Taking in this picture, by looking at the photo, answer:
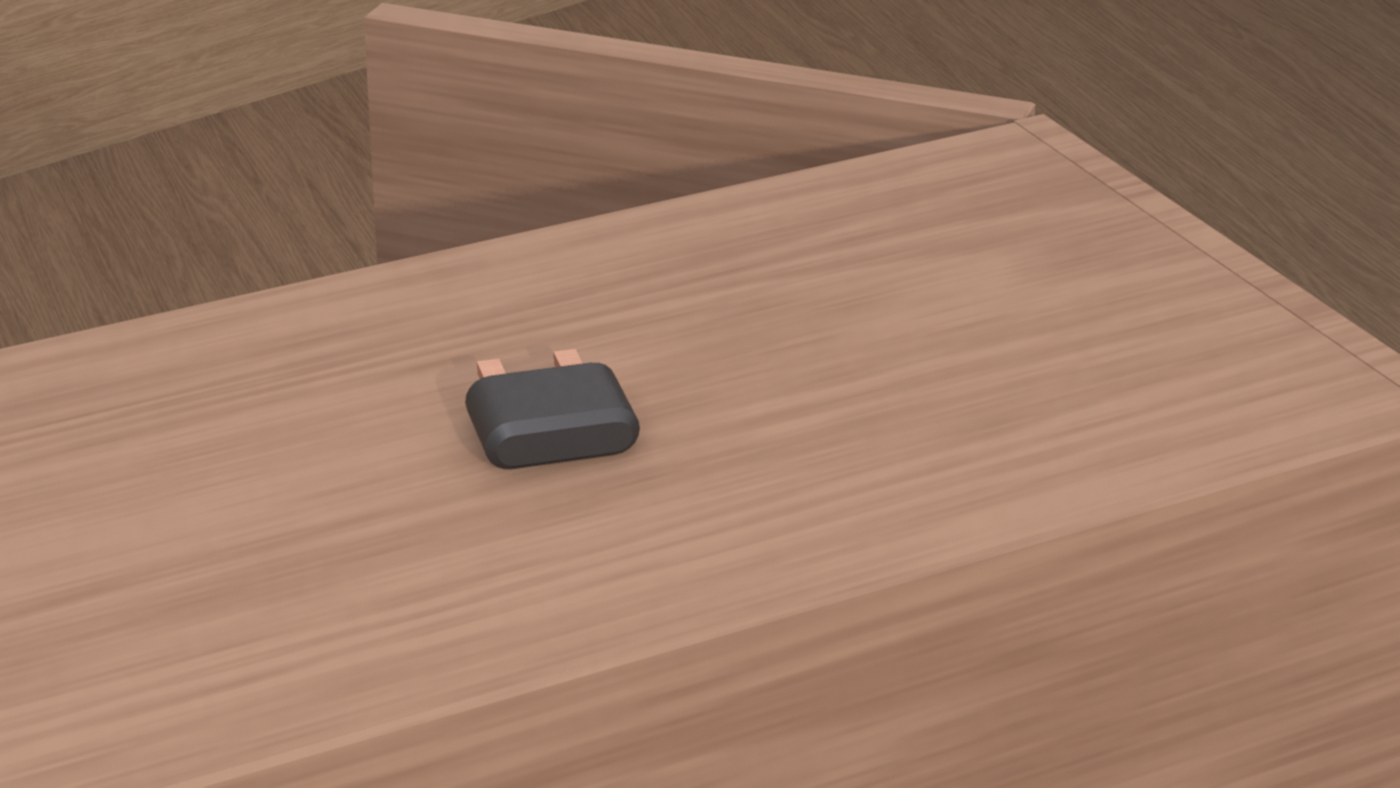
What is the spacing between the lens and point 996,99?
1.019m

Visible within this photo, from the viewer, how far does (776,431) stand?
825 mm

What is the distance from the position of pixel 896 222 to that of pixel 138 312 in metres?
2.794

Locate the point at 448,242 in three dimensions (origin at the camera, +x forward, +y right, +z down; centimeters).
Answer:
(111.3, -9.3, -5.6)

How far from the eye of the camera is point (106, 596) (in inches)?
29.61

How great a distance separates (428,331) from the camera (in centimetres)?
87.4

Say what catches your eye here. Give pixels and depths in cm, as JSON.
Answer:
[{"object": "plug", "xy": [550, 413], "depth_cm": 80.3}]

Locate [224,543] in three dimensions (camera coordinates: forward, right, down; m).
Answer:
(0.774, -0.123, 0.039)

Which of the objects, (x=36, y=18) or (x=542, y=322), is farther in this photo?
(x=36, y=18)

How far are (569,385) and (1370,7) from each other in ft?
12.669

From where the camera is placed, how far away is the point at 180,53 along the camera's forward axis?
159.78 inches

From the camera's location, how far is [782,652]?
751 mm

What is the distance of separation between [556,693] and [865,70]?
360.4 centimetres

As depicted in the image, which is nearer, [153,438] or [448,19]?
[153,438]

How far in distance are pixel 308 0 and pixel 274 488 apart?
344.0cm

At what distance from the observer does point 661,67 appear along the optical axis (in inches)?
41.19

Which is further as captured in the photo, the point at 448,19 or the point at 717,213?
the point at 448,19

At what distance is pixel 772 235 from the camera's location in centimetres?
92.9
